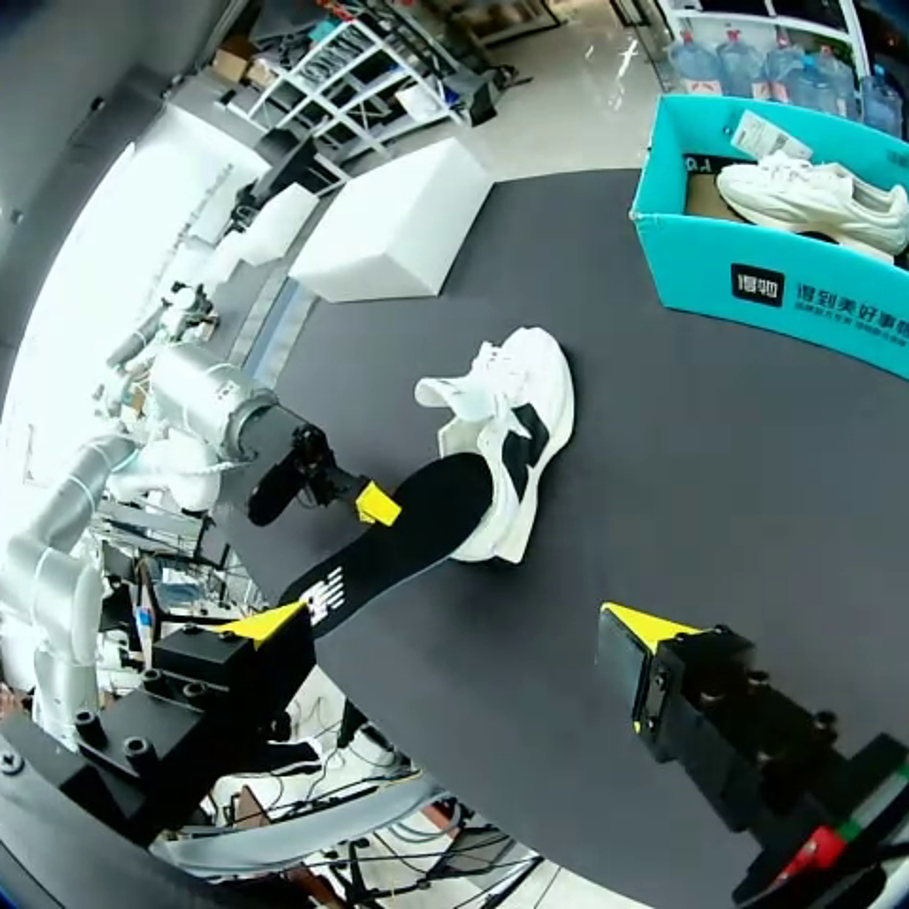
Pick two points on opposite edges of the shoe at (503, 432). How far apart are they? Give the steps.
True size ≈ 23.5 cm
Opposite edges: (483, 342), (528, 540)
Size in pixels = √((528 - 483)² + (540 - 342)²) = 203 px
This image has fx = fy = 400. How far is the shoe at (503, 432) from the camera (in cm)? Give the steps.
Depth = focal length × true size / size in pixels = 400 × 23.5 / 203 = 46.3 cm
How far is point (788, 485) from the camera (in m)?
0.292
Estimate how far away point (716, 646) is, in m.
0.066
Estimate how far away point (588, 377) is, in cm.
45.5
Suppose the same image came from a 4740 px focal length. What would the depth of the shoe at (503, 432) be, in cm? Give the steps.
Depth = focal length × true size / size in pixels = 4740 × 23.5 / 203 = 548.7 cm
